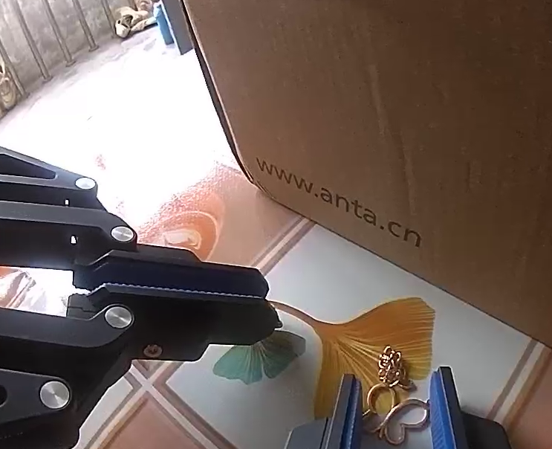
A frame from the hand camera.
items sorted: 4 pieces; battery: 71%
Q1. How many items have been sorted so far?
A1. 4 pieces have been sorted so far.

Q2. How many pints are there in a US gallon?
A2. There are 8 pints in a US gallon.

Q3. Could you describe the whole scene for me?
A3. A black gripper reaches in from the left, and two blue-lined fingertips at the bottom sit on either side of a gold-coloured chain and loops. They are over a tiled floor decorated with leaf shapes, beside a large brown box. Bright light falls on the floor toward the back, where some metal bars can be seen.

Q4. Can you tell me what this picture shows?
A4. Robotic gripper jaws are around a small piece of gold-coloured jewellery on a patterned tile floor, next to a cardboard box.

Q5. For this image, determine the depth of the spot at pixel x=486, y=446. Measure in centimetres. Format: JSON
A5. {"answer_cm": 7.6}

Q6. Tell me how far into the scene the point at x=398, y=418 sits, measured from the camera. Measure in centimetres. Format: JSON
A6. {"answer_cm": 11.7}

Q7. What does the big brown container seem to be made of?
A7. Cardboard

